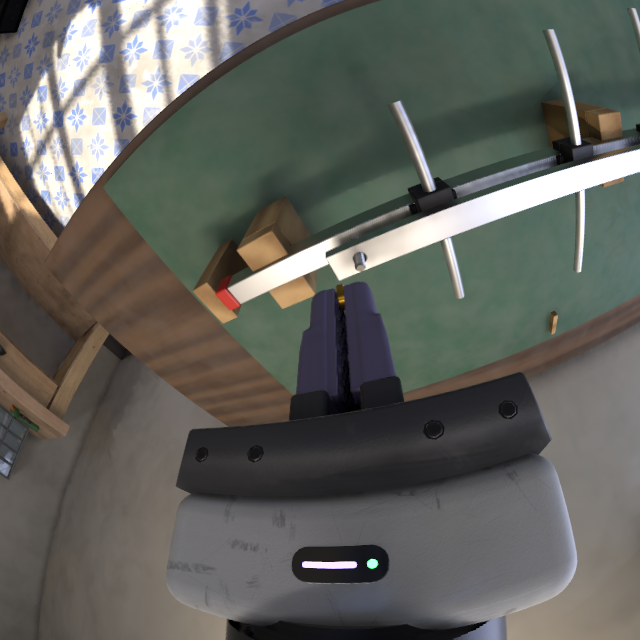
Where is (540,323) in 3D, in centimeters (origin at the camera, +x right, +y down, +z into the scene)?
(31.4, 0.5, 32.7)

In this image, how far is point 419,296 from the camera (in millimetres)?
305

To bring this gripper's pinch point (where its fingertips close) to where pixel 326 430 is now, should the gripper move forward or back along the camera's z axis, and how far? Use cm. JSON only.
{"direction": "back", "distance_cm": 6.5}

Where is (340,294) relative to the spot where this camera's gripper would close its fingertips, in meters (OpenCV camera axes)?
(-0.005, -0.010, -0.013)

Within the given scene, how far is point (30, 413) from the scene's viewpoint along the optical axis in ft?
2.11

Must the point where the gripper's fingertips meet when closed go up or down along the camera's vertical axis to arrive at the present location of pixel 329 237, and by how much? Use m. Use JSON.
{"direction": "up", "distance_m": 0.052}

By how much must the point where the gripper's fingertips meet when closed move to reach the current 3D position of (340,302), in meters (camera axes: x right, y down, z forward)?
(-0.005, -0.006, -0.012)

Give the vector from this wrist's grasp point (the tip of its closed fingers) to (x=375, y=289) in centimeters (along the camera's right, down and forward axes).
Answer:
(4.5, -3.2, 17.0)

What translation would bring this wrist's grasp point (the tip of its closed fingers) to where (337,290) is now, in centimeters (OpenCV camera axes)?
(-0.6, -1.1, -1.1)

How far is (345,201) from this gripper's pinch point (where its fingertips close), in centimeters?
14.8

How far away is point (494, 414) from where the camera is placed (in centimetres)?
5.3

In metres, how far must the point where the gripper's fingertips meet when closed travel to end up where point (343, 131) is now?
0.16

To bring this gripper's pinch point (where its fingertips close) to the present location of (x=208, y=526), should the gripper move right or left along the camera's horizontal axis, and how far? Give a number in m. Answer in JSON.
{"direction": "left", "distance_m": 0.040}

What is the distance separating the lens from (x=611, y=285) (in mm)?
272

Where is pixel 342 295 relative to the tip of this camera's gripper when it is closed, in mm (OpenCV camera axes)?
(-5, -9, -14)

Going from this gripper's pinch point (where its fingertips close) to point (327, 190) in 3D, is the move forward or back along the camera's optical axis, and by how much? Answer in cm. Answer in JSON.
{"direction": "forward", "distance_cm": 9.9}

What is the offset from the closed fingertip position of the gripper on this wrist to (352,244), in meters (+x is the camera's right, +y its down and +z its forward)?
(0.005, -0.042, 0.029)

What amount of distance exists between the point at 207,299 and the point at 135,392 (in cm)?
134.6
